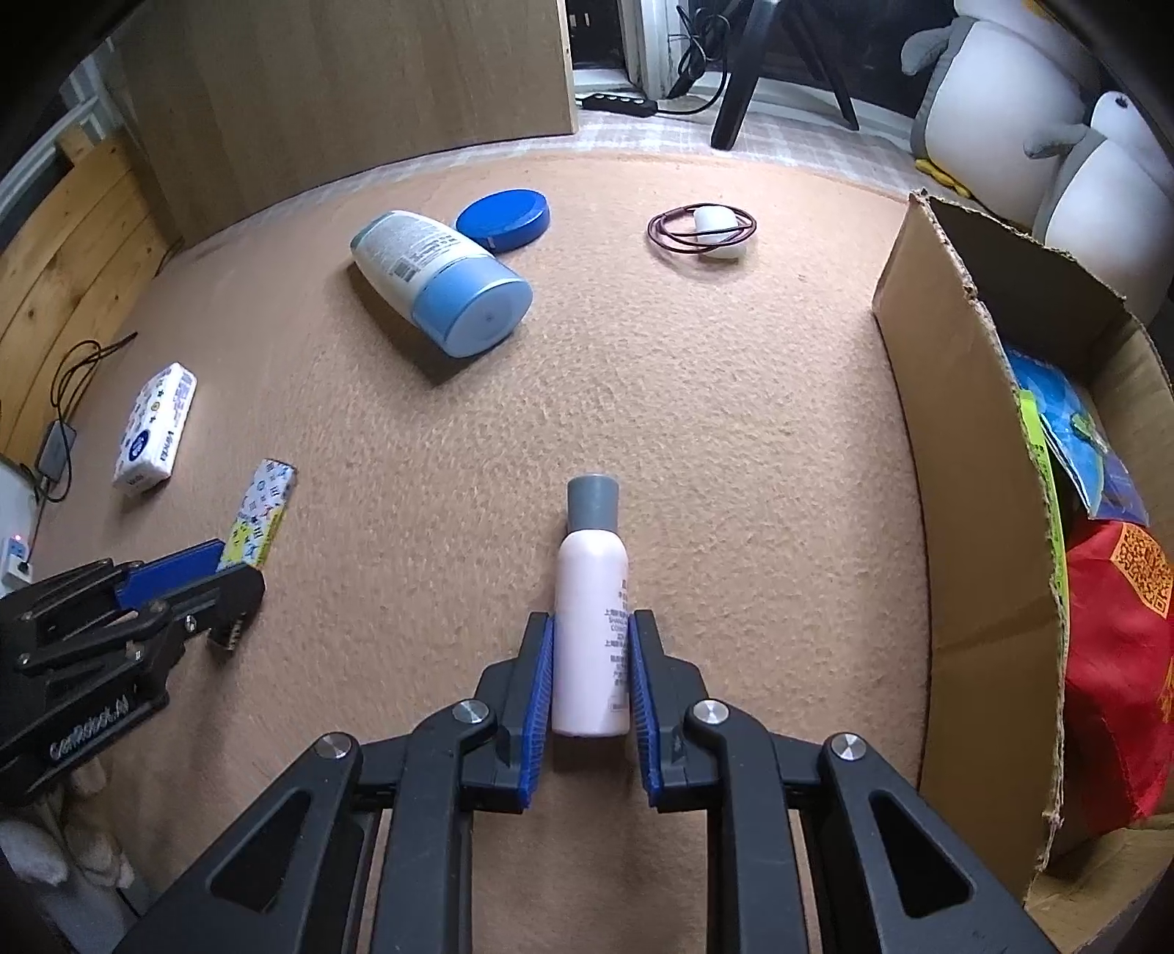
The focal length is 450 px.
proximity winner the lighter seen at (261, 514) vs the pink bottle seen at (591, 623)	the pink bottle
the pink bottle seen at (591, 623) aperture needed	1.9 cm
